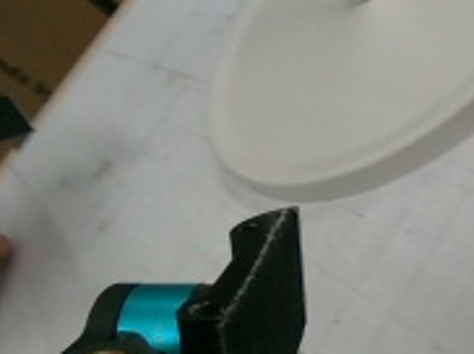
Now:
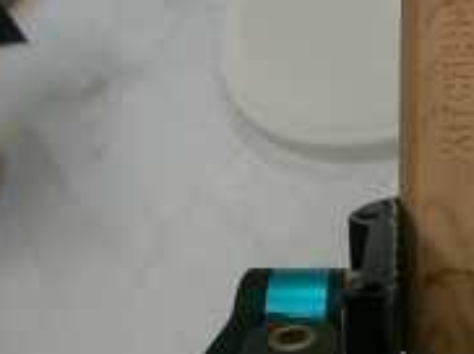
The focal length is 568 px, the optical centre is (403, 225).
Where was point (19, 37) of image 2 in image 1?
[27, 128]
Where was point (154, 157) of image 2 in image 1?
[153, 222]
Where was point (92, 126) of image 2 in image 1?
[99, 202]
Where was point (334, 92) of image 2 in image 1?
[308, 135]
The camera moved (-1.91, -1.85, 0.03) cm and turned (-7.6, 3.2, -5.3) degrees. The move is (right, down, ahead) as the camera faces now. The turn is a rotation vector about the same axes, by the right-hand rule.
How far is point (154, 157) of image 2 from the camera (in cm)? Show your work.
Match in image 1: (153, 222)
Lens distortion: small
With the camera's turn undone = (153, 222) rotated by (7.6, -3.2, 5.3) degrees = (116, 119)
Shift in x = 116 - 154 = -38 px
Pixels from centre = 116 - 403 = -287 px
Depth = (focal length * move right - pixels from centre * move ahead) / shift = (568 * (-1.91) - (-287) * 0.03) / (-38) = (-1084.88 - (-8.61)) / (-38) = -1076.27 / (-38) = 28.3 cm
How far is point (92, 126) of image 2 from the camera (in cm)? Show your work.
Match in image 1: (99, 202)
Lens distortion: small
With the camera's turn undone = (99, 202) rotated by (7.6, -3.2, 5.3) degrees = (58, 93)
Shift in x = 58 - 92 = -34 px
Pixels from centre = 58 - 403 = -345 px
Depth = (focal length * move right - pixels from centre * move ahead) / shift = (568 * (-1.91) - (-345) * 0.03) / (-34) = (-1084.88 - (-10.35)) / (-34) = -1074.53 / (-34) = 31.6 cm
